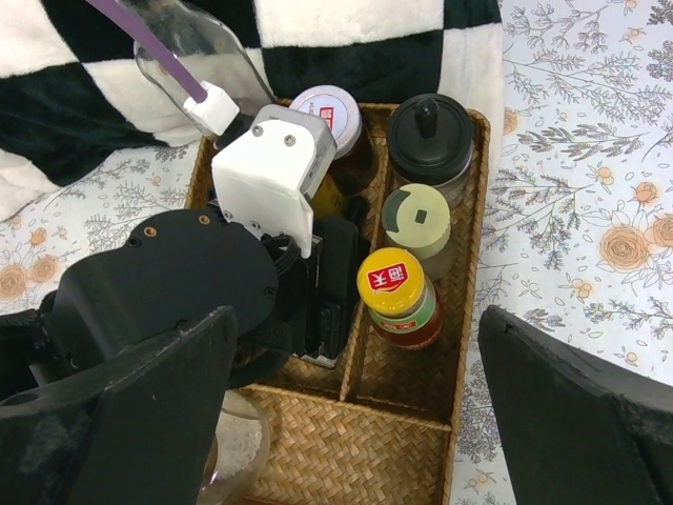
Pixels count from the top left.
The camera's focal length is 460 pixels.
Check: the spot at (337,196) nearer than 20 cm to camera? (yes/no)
no
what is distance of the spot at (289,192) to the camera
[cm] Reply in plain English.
The distance between the lens and the spot at (289,192) is 22.9 cm.
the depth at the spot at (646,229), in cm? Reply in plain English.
Looking through the camera, the spot at (646,229) is about 38.0 cm away.
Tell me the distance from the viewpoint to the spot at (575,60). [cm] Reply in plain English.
The depth of the spot at (575,60) is 43.3 cm.
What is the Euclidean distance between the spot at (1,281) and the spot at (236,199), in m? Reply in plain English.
Between the spot at (1,281) and the spot at (236,199), the distance is 0.398 m.
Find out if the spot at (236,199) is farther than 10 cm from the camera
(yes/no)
yes
